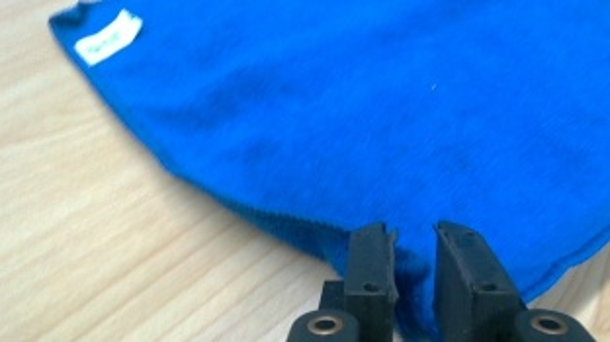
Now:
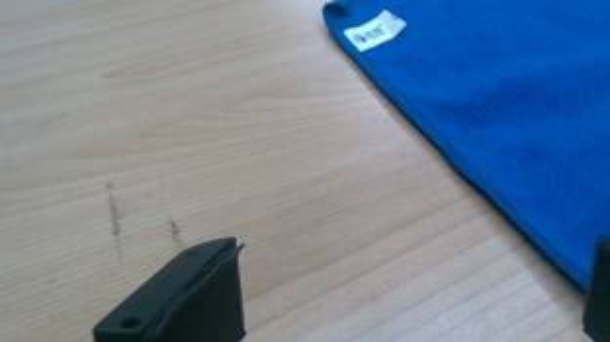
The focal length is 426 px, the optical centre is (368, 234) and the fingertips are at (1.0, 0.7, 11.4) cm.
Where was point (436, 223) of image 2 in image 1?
[173, 254]
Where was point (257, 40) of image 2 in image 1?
out of view
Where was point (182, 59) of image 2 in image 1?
out of view
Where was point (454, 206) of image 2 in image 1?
[193, 229]
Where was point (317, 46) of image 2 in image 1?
[58, 71]
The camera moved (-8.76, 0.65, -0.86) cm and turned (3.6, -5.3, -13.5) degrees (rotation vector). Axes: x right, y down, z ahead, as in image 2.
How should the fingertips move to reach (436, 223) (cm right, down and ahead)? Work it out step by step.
Match in image 1: (173, 254)
Lens distortion: small
Corrected for the turn = (173, 254) rotated by (-3.6, 5.3, 13.5) degrees = (216, 239)
Disparity in x = 216 - 436 = -220 px
Pixels from centre = 216 - 368 = -152 px
Depth = (focal length * move right - pixels from centre * move ahead) / disparity = (426 * (-8.76) - (-152) * (-0.86)) / (-220) = (-3731.76 - 130.72) / (-220) = -3862.48 / (-220) = 17.6 cm
Right of the camera = (x - centre x) * depth / focal length = (436 - 368) * 17.6 / 426 = 2.8 cm
Down from the camera = (y - centre y) * depth / focal length = (223 - 234) * 17.6 / 426 = -0.5 cm
Offset = (right, down, depth) - fingertips = (2.8, -0.5, 17.6) - (1.0, 0.7, 11.4) = (1.8, -1.2, 6.2) cm
Between the fingers? no
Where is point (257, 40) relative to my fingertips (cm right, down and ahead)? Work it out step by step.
Match in image 1: out of view, so can't triangulate
Estimated depth ~ 24.6 cm
Right of the camera = (x - centre x) * depth / focal length = (257 - 368) * 24.6 / 426 = -6.4 cm
Down from the camera = (y - centre y) * depth / focal length = (40 - 234) * 24.6 / 426 = -11.2 cm
Offset = (right, down, depth) - fingertips = (-6.4, -11.2, 24.6) - (1.0, 0.7, 11.4) = (-7.4, -11.9, 13.2) cm
Between the fingers? no
